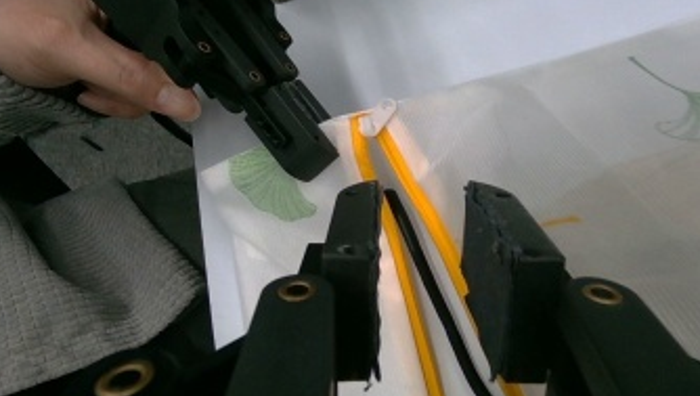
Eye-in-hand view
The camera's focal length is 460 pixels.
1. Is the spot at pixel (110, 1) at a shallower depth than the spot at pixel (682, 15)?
yes
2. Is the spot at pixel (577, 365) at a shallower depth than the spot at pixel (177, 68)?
yes
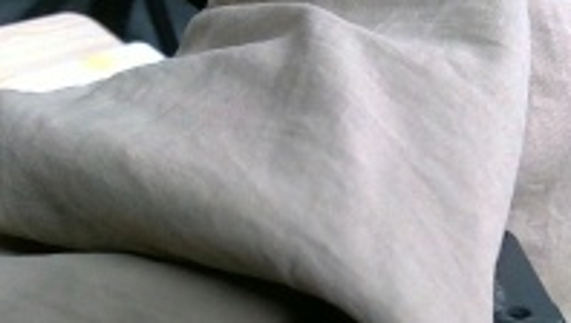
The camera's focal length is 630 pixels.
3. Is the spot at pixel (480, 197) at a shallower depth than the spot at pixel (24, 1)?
yes
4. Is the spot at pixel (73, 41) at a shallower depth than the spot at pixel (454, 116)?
no
